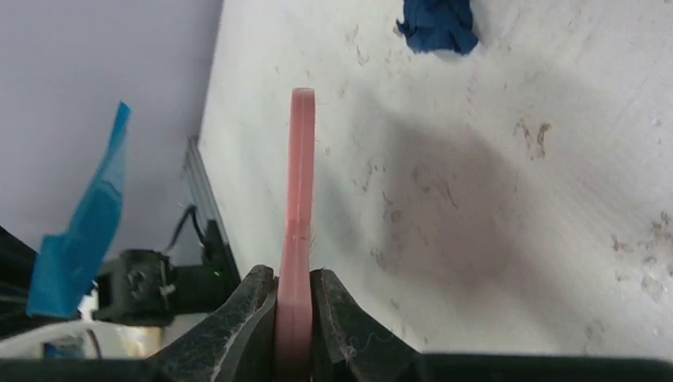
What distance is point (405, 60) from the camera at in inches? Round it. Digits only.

12

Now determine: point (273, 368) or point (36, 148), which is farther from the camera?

point (36, 148)

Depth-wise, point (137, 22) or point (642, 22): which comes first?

point (642, 22)

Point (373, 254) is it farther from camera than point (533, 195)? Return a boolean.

true

